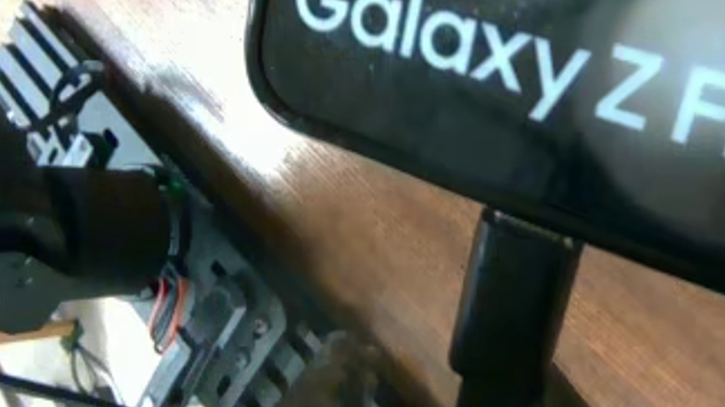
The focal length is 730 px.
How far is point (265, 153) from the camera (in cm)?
37.9
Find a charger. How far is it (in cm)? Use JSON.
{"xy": [511, 305], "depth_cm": 7.6}
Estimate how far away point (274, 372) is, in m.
0.335
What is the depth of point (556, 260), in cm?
7.4
